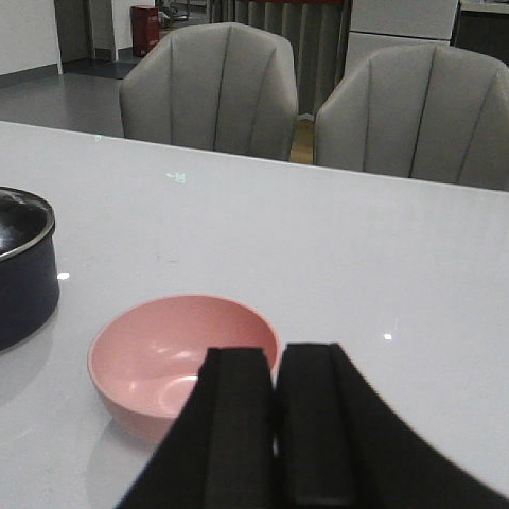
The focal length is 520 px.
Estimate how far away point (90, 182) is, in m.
0.792
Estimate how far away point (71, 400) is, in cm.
40.3
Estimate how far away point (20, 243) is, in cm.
43.2
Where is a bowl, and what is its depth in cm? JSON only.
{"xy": [145, 357], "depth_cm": 41.2}
